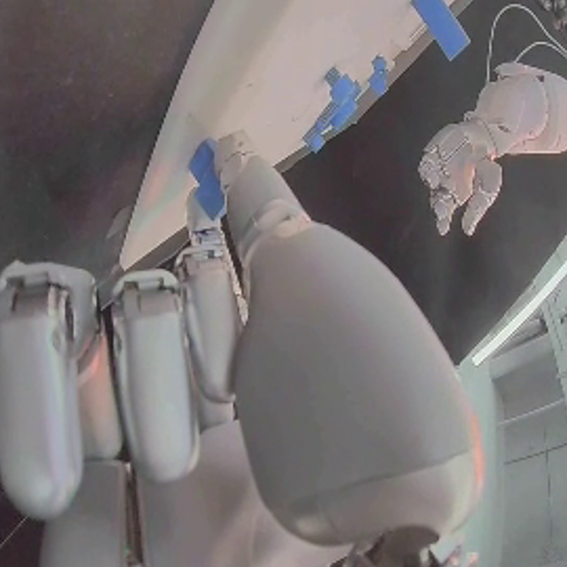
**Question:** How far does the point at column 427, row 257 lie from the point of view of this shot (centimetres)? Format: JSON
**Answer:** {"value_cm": 114.3}

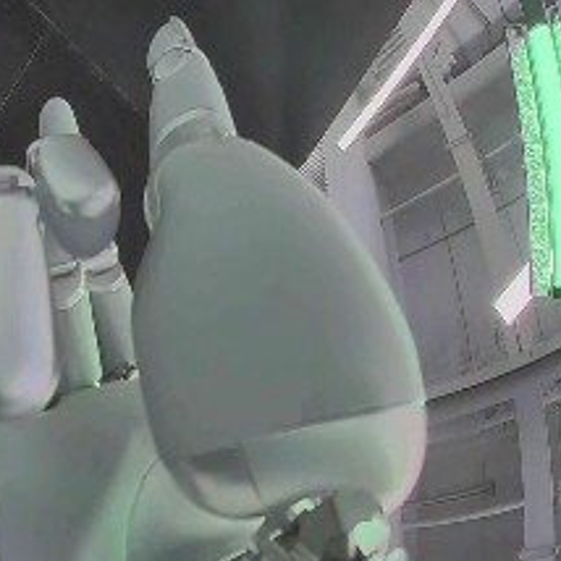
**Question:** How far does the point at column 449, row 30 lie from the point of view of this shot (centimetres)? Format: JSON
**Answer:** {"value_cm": 309.7}

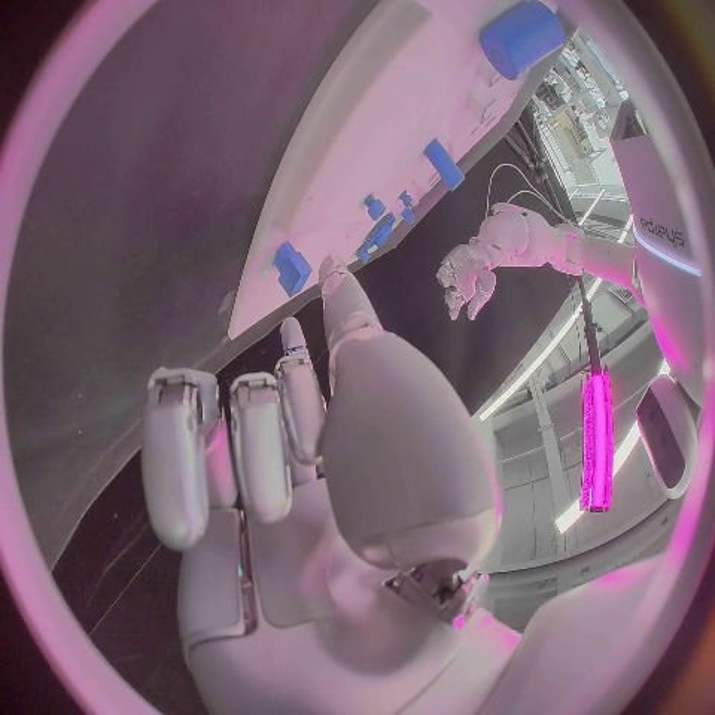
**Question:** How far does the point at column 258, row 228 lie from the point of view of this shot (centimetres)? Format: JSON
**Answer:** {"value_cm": 9.7}

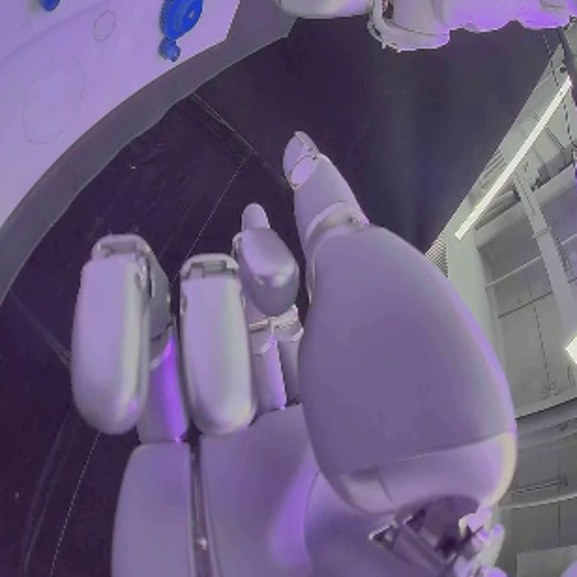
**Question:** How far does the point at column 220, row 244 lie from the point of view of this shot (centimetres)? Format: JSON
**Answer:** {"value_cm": 84.6}

